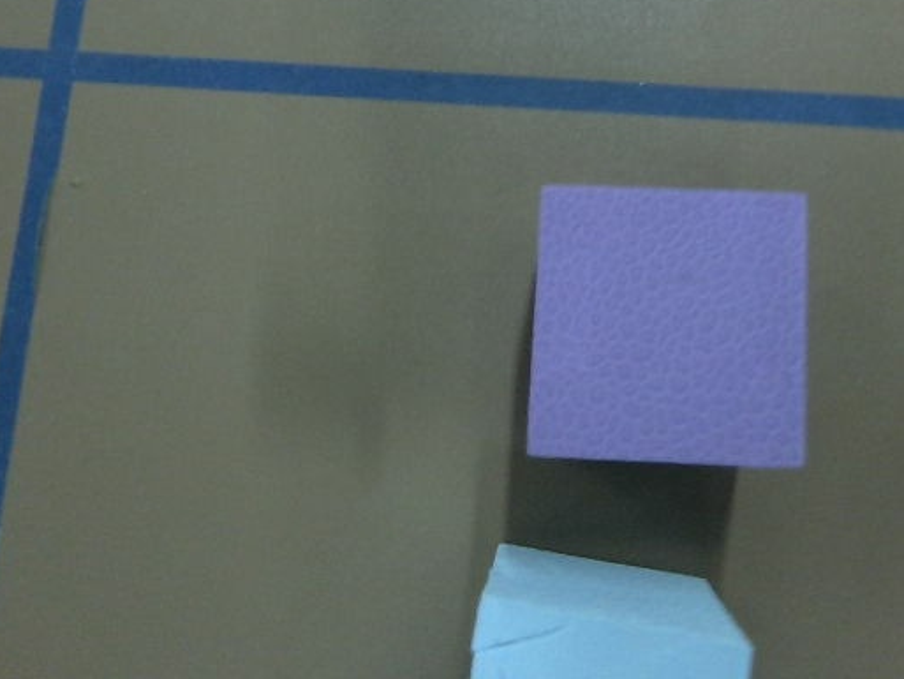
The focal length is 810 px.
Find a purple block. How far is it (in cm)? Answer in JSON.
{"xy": [672, 298], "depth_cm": 18.4}
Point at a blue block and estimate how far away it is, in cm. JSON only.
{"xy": [559, 616], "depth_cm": 17.5}
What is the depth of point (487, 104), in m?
0.254
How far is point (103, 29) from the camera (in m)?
0.265
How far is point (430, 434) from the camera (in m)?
0.241
